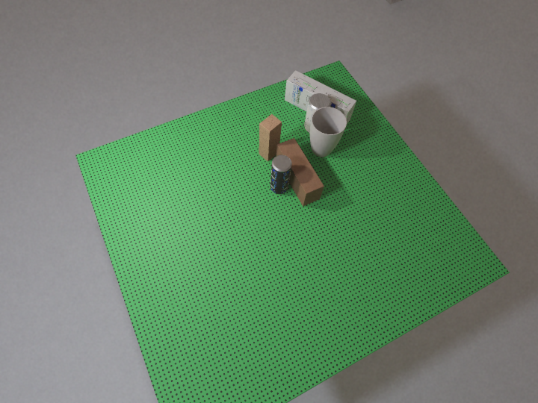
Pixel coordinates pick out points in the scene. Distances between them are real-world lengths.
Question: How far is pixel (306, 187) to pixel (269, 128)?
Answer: 7.5 inches

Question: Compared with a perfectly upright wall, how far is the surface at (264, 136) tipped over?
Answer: 0 deg

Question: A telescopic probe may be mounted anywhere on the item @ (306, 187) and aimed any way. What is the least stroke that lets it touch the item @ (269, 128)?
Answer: 0.4 inches

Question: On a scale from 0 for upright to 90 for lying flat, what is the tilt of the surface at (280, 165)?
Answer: 88 deg

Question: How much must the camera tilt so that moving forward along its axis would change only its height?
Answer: 27 deg

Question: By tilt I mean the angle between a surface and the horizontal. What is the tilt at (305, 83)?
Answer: 0 deg

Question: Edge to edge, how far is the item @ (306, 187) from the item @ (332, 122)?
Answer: 1.8 inches

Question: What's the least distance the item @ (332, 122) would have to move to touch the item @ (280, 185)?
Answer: 4.6 inches

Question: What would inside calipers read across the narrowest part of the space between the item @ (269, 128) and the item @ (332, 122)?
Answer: 3.4 inches

